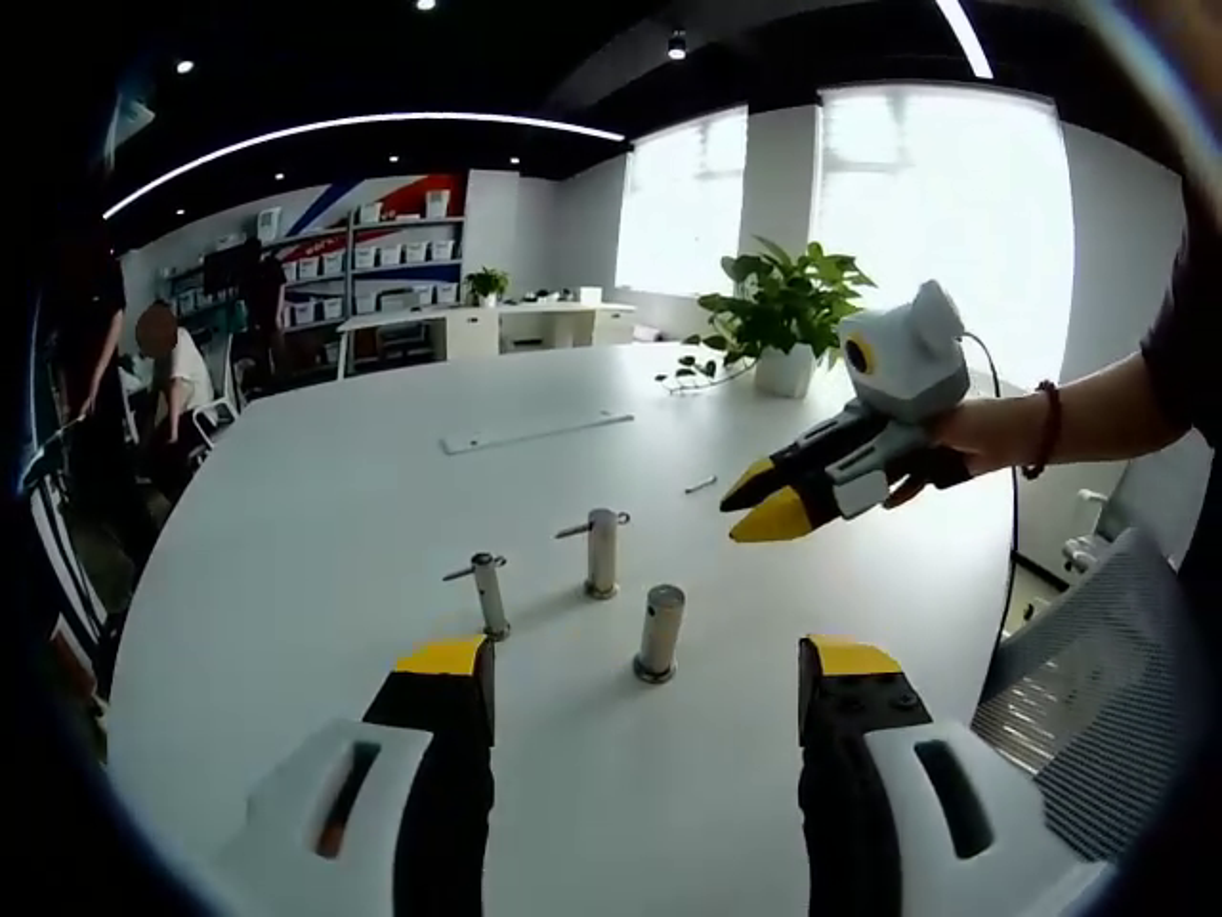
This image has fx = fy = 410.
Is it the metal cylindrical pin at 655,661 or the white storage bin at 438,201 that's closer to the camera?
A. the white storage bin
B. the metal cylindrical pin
B. the metal cylindrical pin
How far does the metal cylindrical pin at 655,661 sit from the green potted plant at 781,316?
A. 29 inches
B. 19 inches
A. 29 inches
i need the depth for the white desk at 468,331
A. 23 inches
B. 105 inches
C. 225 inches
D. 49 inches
B. 105 inches
